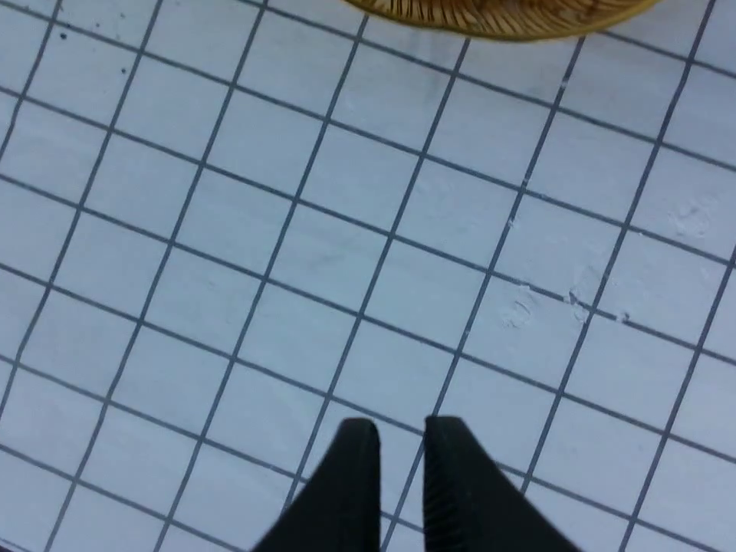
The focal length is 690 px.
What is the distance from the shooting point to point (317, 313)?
32.3 cm

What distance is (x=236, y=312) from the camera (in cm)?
32.6

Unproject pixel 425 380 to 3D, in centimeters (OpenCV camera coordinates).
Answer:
(2.6, 4.8, 31.7)

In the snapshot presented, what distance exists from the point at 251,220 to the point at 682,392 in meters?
0.211

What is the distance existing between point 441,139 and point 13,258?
212mm

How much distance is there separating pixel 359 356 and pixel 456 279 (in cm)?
5.7

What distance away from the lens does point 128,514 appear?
32.3cm

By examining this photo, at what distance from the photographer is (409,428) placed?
0.317m

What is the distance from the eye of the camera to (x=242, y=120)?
0.333 metres

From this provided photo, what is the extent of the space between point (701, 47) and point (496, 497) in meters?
0.302

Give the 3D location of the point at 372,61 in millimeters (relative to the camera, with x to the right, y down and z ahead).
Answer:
(2, -101, 331)

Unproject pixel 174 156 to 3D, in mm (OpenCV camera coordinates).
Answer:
(-92, -57, 333)

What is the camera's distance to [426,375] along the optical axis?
0.318m

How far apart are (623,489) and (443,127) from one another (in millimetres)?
184

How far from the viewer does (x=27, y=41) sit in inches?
13.51

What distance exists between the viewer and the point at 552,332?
315 mm

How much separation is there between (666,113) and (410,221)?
0.127 meters

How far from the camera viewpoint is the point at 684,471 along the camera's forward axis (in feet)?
1.008
